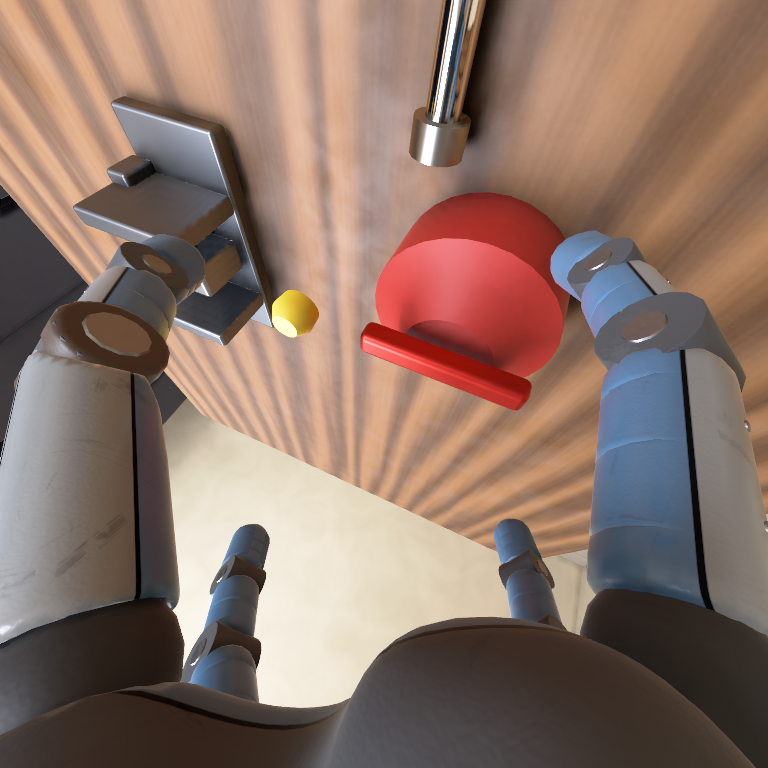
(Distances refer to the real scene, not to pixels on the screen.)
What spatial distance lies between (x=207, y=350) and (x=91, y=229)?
0.631 ft

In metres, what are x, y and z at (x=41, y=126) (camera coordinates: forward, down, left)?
(0.281, -0.213, 0.283)

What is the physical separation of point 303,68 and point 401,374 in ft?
0.790

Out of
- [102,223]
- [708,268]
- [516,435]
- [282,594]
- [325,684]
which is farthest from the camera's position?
[282,594]

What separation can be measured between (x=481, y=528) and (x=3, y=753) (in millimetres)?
705

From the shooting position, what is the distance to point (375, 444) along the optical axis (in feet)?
1.758

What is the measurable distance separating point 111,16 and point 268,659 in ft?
11.060

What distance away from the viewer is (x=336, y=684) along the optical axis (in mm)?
2511

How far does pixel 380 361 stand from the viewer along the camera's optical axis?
1.141 ft

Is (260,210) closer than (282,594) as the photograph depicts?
Yes

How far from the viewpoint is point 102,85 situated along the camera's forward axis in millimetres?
226

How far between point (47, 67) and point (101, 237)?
180mm

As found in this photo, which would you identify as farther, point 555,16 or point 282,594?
point 282,594

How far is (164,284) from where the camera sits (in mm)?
101

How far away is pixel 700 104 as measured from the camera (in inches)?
5.00

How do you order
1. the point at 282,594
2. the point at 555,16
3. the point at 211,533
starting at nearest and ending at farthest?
the point at 555,16 < the point at 282,594 < the point at 211,533

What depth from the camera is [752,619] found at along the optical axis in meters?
0.042

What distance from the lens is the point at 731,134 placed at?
0.130m

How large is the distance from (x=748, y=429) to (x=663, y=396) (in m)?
0.013

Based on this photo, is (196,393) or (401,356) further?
(196,393)

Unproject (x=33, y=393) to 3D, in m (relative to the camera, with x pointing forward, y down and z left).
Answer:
(0.060, 0.002, 0.062)

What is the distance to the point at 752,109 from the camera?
0.403 feet

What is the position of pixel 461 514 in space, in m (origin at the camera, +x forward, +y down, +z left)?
(0.637, 0.245, -0.145)
